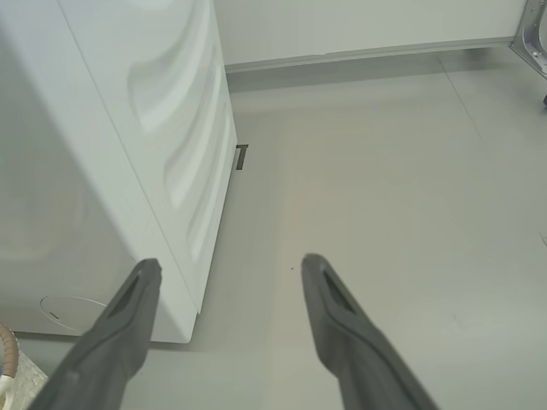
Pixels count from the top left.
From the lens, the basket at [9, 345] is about 30.4 cm away.
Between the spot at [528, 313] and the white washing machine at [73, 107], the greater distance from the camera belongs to the spot at [528, 313].
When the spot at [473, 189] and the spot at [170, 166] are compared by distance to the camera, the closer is the spot at [170, 166].
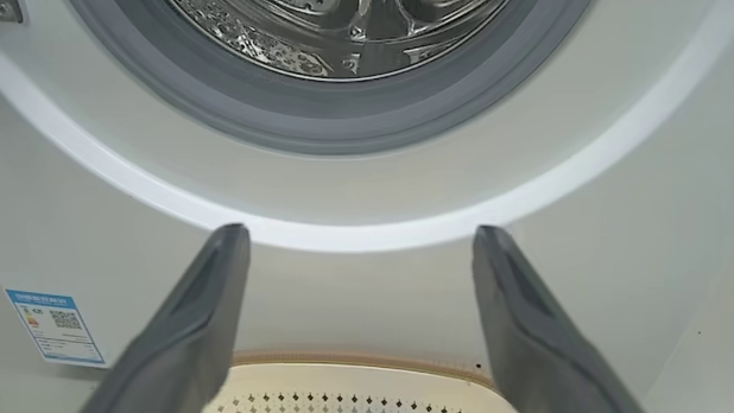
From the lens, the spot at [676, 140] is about 35.2 cm away.
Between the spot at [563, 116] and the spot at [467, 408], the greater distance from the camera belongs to the spot at [467, 408].
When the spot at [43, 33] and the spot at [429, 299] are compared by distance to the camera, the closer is the spot at [43, 33].
